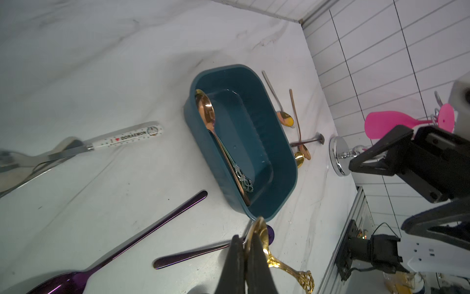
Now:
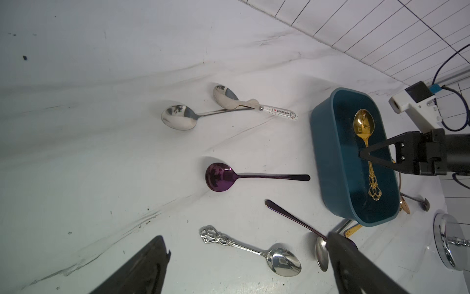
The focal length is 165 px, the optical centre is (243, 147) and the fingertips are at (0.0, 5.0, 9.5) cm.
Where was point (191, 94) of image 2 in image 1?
out of view
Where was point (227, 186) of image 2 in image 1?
out of view
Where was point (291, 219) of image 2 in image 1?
[195, 256]
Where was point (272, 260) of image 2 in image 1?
out of view
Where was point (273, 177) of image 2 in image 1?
[152, 230]
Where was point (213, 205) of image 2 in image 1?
out of view
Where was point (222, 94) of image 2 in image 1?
out of view
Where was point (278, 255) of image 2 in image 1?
out of view
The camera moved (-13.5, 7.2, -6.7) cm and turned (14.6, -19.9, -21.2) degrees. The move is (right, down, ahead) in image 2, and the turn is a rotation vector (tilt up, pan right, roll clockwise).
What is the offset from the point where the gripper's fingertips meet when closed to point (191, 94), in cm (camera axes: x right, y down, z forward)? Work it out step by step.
Same point in image 1: out of view, so can't triangulate
Depth by eye ~ 26.1 cm
Right of the camera ~ -8.2 cm
Down from the camera ~ -7.8 cm
From the fingertips = (right, down, depth) - fingertips = (-8.2, -7.8, 26.1) - (0.0, 5.0, 9.5) = (-8.2, -12.8, 16.6) cm
Between the fingers? no
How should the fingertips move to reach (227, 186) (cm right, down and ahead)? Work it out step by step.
Same point in image 1: out of view, so can't triangulate
Depth by eye ~ 24.8 cm
Right of the camera ~ -2.4 cm
Down from the camera ~ 5.5 cm
From the fingertips = (right, down, depth) - fingertips = (-2.4, 5.5, 24.8) - (0.0, 5.0, 9.5) = (-2.4, 0.5, 15.3) cm
Between the fingers? no
